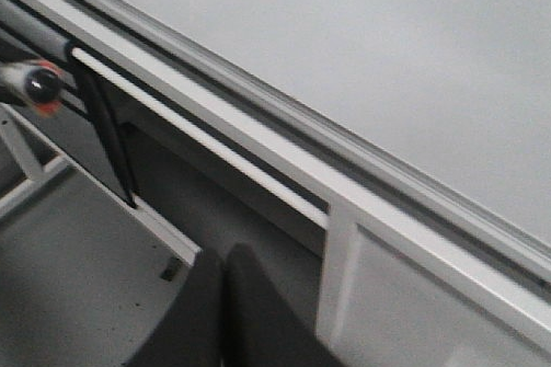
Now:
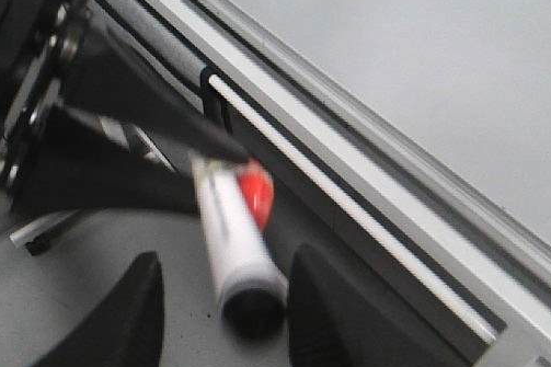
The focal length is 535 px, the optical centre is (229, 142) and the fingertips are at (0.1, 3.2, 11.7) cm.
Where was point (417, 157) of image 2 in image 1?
[248, 82]
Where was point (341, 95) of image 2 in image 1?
[185, 43]
